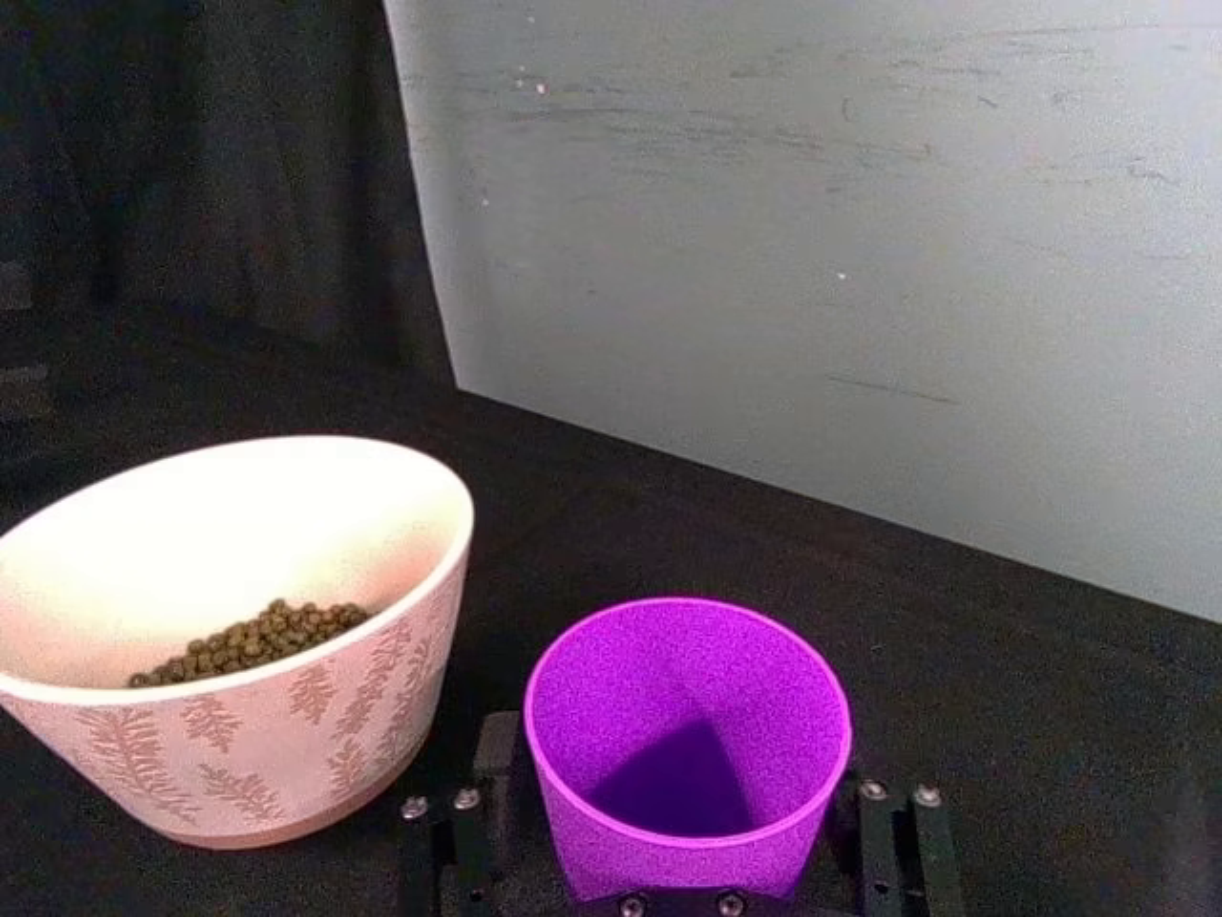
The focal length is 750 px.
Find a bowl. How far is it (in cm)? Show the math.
Location: (180, 545)
Opposite edges: (236, 444), (236, 847)
Size in pixels = 847 − 444 = 403 px
Actual size ≈ 13.1 cm
Depth = focal length × actual size ÷ size in pixels = 750 × 13.1 ÷ 403 = 24.4 cm
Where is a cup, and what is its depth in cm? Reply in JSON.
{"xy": [690, 730], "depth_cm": 16.0}
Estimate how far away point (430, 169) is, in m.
0.870
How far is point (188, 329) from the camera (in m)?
0.652
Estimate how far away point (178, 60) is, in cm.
71.9
